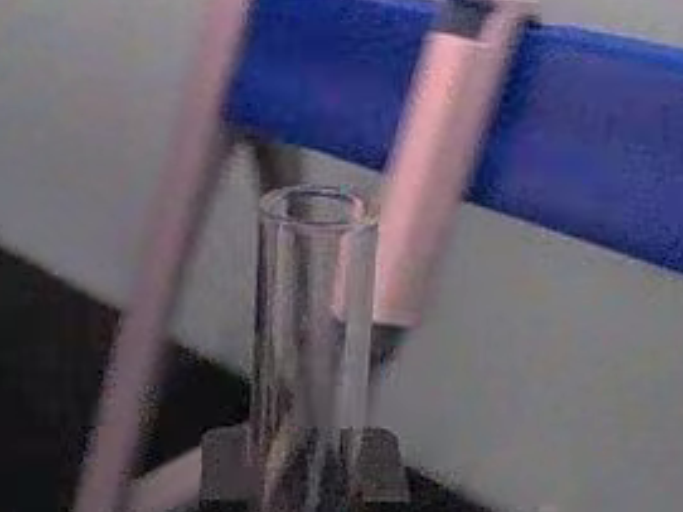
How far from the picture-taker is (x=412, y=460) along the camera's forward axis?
56.2cm

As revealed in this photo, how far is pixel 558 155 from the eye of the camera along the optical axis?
13.33 inches

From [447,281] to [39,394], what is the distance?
0.24 metres

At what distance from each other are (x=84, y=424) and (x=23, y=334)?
10.9cm

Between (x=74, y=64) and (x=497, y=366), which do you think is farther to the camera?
(x=74, y=64)

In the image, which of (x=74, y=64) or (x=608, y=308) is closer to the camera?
(x=608, y=308)

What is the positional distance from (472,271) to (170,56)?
0.776 ft

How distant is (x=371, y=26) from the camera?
38.1cm

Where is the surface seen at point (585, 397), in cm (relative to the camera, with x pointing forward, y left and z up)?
(49.2, -11.5, -6.5)

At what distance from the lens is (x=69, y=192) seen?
696 mm

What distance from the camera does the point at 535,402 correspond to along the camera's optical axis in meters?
0.51

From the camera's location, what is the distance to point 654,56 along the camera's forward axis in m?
0.32

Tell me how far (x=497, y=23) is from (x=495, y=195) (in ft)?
0.20

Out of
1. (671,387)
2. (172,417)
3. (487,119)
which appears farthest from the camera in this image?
(172,417)

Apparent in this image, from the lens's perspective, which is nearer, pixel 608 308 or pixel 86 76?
pixel 608 308

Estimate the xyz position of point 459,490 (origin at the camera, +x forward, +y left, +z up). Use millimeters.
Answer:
(545, -61, -122)

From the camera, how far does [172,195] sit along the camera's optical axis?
42.6 cm

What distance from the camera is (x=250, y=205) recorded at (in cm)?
59.4

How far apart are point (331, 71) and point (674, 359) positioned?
0.669 feet

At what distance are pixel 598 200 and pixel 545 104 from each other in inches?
1.45

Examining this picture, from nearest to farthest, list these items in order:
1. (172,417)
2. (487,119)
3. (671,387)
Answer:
(487,119) < (671,387) < (172,417)

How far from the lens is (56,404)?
0.57 metres

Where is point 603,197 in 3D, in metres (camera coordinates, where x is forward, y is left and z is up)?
(0.331, -0.085, 0.020)
